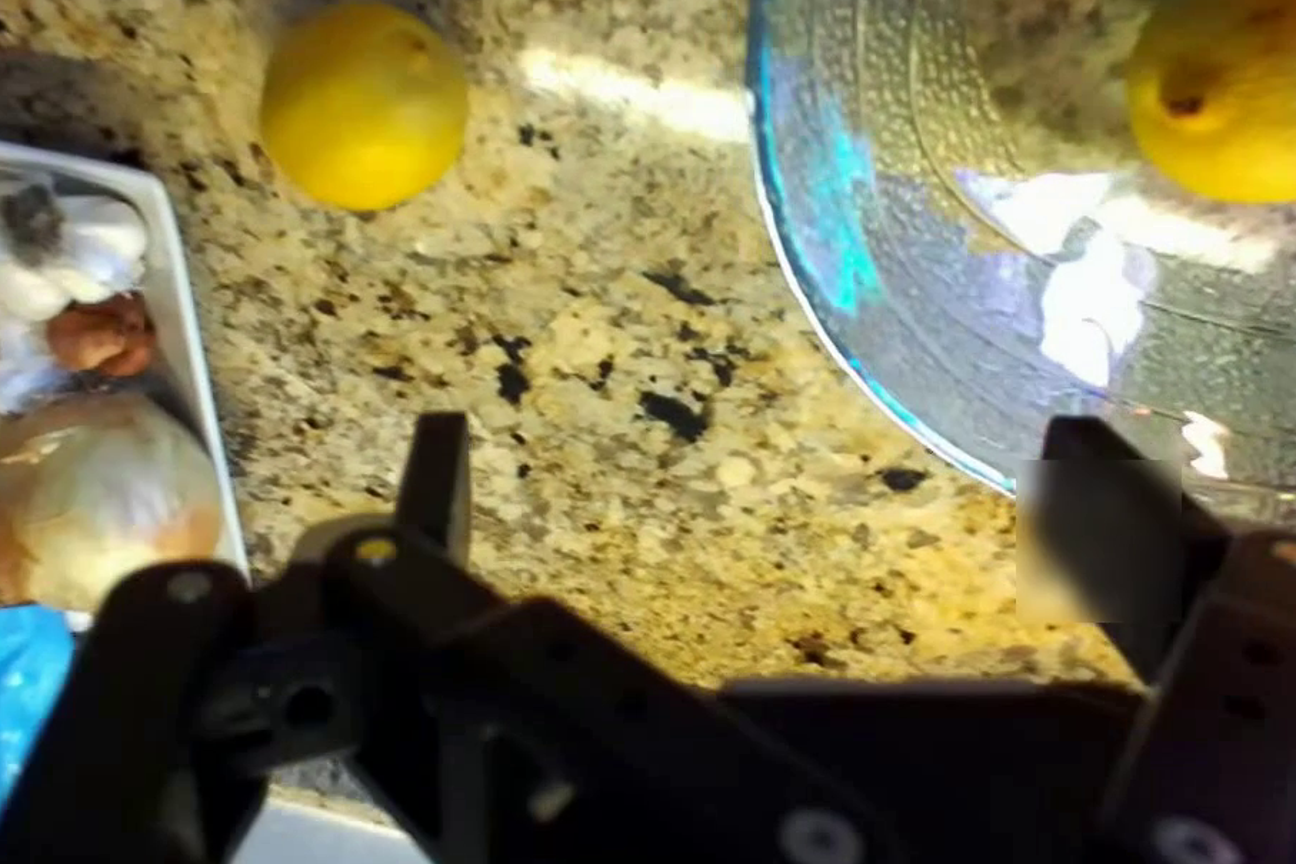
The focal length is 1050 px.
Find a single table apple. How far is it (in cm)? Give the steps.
Location: (363, 109)
Edges: (347, 211), (381, 4)
Size in pixels = sqrt((381 - 347)^2 + (211 - 4)^2) = 210 px
Physical size: about 5.8 cm
Depth = focal length * physical size / size in pixels = 1050 * 5.8 / 210 = 29.0 cm
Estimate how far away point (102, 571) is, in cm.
39.3
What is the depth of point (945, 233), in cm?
27.8
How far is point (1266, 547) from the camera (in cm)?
11.9
